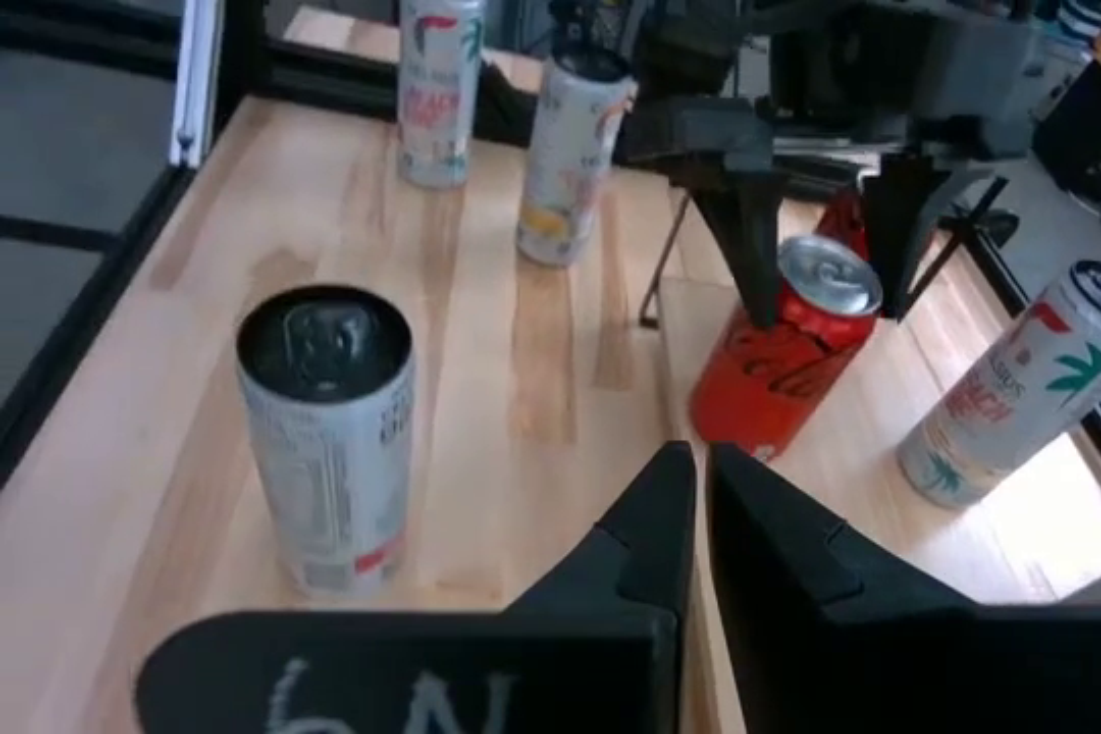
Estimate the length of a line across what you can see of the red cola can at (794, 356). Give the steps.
Actual span ≈ 6.0 cm
Opposite edges: (732, 312), (832, 383)
Span in the image = sqrt((832 - 732)^2 + (383 - 312)^2) = 123 px
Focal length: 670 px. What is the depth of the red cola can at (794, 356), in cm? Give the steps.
Distance from the camera = focal length * actual span / span in the image = 670 * 6.0 / 123 = 32.7 cm
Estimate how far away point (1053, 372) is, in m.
0.321
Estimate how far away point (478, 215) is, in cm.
53.7
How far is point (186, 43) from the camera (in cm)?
47.5
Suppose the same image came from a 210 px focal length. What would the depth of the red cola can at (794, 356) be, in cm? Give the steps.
Distance from the camera = focal length * actual span / span in the image = 210 * 6.0 / 123 = 10.2 cm
